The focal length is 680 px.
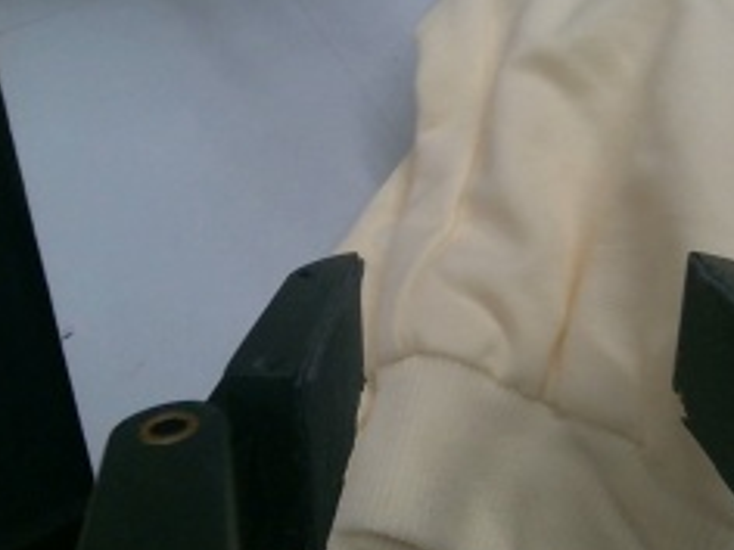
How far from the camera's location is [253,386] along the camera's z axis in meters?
0.07

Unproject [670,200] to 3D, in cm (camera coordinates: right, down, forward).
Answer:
(5.4, -1.3, 11.4)

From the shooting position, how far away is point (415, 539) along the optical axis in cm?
12.6

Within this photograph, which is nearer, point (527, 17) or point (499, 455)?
point (499, 455)

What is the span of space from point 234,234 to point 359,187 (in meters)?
0.04

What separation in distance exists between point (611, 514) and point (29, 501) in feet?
0.59

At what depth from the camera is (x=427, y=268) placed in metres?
0.14

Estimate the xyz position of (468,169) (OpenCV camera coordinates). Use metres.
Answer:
(0.024, -0.025, 0.156)

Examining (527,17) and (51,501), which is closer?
(527,17)

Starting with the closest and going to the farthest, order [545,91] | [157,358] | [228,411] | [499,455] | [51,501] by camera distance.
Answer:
[228,411]
[499,455]
[545,91]
[157,358]
[51,501]

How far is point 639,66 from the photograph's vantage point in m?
0.14

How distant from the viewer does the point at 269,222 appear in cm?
20.5

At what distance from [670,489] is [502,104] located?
0.302ft

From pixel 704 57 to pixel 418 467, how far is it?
0.10 metres

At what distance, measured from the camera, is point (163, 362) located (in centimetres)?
18.5

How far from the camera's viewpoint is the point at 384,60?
0.778ft

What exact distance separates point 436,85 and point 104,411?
11.7 centimetres

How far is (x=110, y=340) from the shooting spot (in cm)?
19.1

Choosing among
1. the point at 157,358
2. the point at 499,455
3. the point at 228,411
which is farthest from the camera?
the point at 157,358

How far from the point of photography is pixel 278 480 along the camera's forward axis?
2.94 inches

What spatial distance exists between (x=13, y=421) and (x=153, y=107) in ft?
0.37

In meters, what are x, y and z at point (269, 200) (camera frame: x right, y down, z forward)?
(-0.029, -0.023, 0.210)

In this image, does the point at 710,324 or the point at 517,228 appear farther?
the point at 517,228
